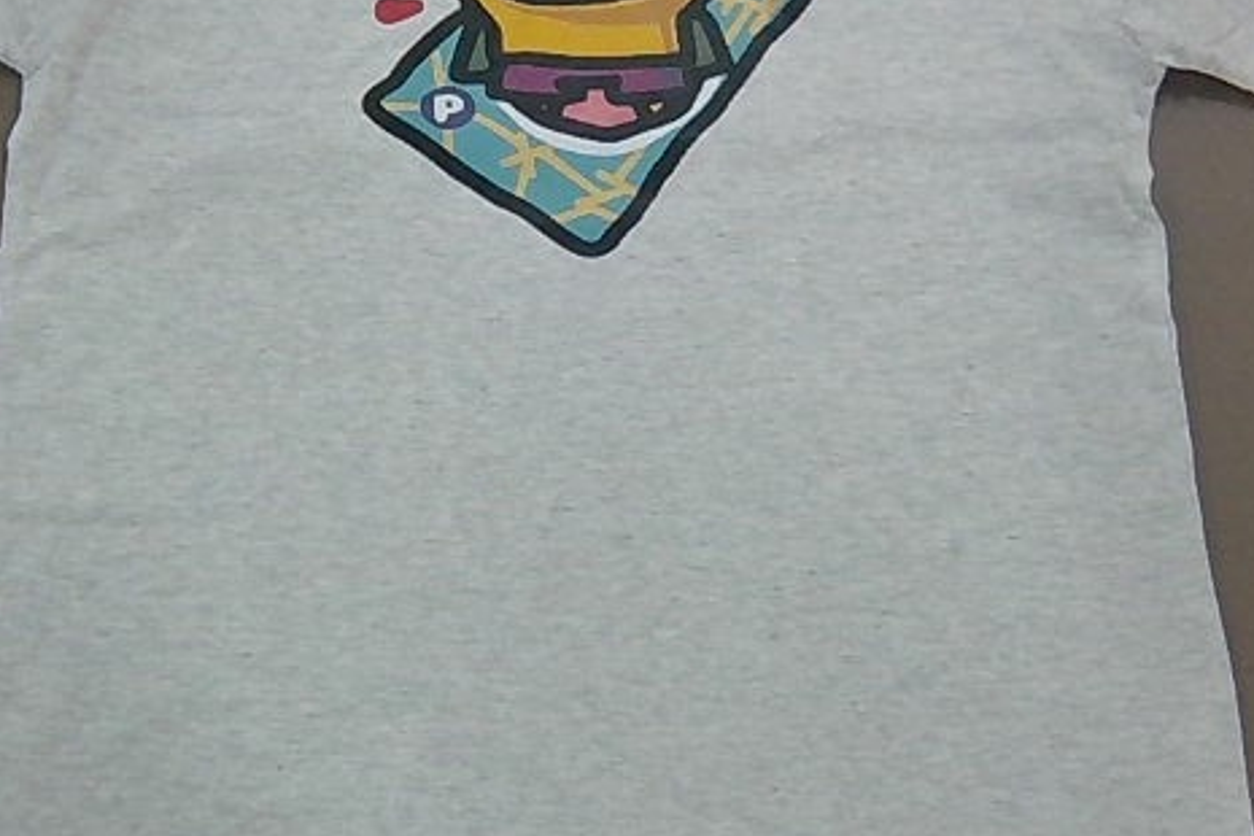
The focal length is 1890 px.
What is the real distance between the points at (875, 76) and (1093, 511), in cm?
22.5
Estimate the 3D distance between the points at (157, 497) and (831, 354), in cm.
30.4
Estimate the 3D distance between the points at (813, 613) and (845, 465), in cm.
6.7
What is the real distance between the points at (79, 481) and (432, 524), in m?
0.155
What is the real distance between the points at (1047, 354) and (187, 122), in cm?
41.0
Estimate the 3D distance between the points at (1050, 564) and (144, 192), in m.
0.438
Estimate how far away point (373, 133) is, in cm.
87.2
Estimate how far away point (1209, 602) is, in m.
0.804
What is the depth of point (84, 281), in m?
0.853
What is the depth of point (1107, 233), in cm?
86.6
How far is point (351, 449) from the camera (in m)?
0.827
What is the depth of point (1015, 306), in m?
0.856
